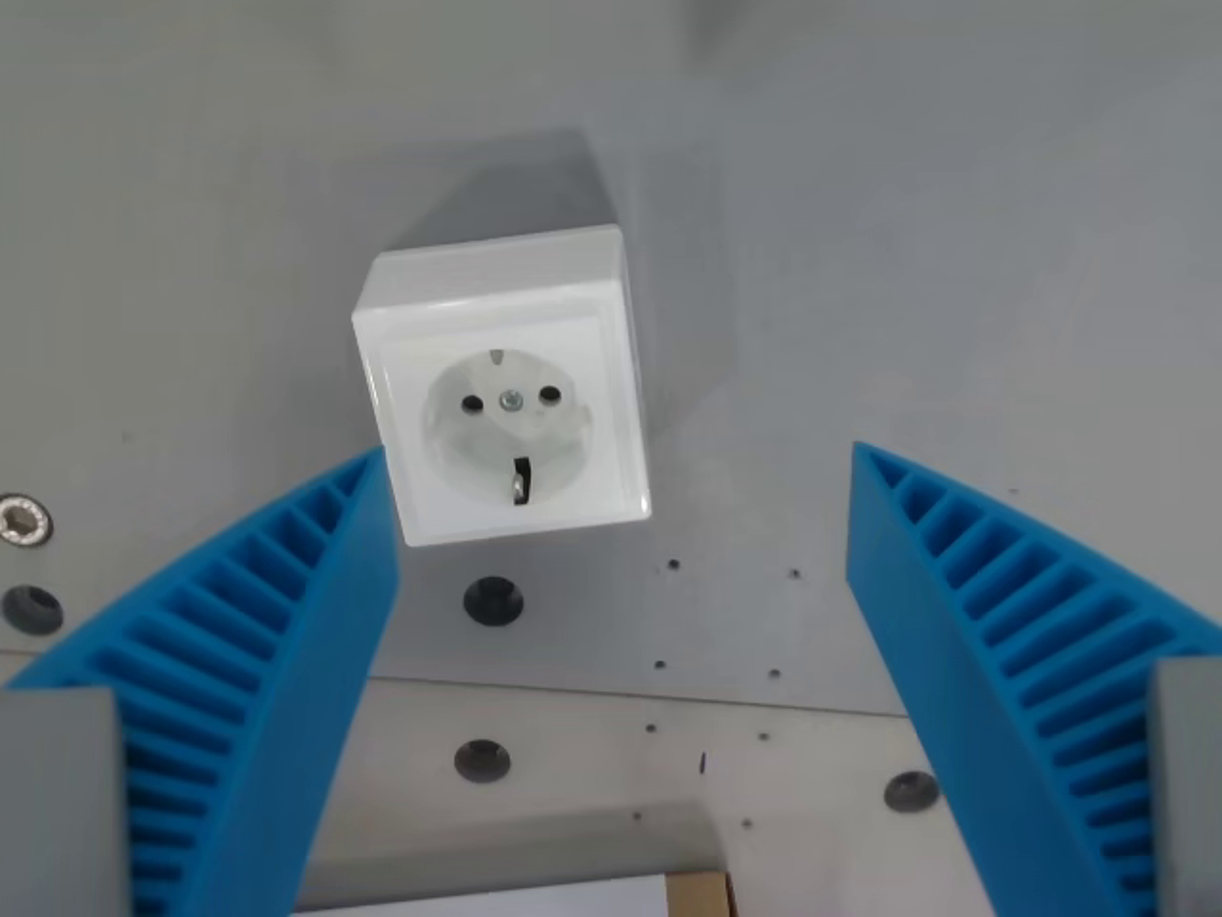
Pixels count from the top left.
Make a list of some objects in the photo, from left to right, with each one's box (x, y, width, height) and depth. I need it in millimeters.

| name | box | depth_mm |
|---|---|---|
| metal screw | [0, 495, 52, 53] | 331 |
| white power socket | [353, 225, 298, 321] | 274 |

